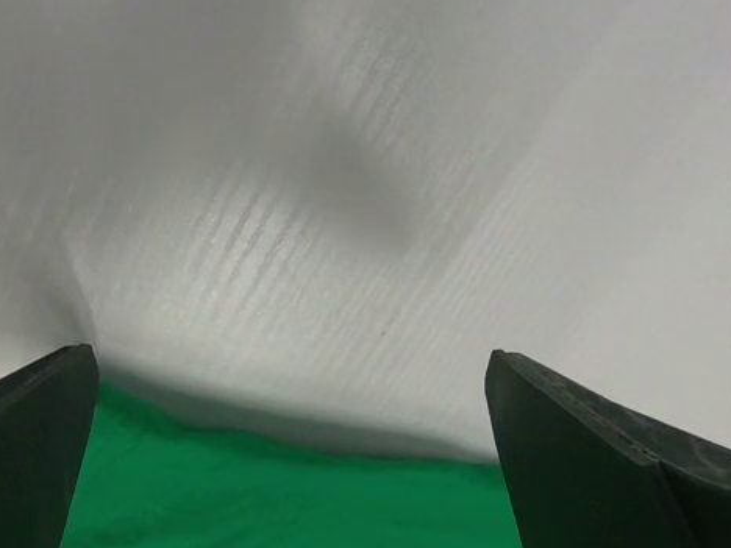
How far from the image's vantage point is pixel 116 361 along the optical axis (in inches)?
6.01

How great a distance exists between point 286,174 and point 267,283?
2.8cm

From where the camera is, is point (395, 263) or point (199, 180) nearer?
point (199, 180)

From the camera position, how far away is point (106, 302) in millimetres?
143

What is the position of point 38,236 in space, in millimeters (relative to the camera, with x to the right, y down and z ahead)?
(-66, -8, 130)

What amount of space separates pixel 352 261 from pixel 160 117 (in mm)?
58

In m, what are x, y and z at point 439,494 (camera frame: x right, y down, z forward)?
(0.024, 0.074, 0.228)

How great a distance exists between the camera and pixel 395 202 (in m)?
0.158

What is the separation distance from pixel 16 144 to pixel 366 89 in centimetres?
6.9

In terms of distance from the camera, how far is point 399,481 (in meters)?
0.217

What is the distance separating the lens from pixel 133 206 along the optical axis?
13.4 cm

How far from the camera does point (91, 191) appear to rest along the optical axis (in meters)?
0.129

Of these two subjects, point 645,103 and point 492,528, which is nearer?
point 645,103

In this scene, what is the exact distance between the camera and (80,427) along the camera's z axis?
0.135 m

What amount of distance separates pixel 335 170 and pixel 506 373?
0.056m

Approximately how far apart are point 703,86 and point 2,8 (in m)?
0.158

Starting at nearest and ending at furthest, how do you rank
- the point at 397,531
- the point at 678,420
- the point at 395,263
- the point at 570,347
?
the point at 395,263
the point at 570,347
the point at 397,531
the point at 678,420

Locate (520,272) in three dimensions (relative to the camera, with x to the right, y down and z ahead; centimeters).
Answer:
(4.1, 0.0, 18.6)

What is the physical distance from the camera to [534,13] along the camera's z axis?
145mm

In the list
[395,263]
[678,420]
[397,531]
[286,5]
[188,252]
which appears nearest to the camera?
[286,5]

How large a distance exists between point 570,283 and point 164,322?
0.369ft

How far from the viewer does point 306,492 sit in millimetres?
204

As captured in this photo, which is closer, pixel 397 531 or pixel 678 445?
pixel 678 445
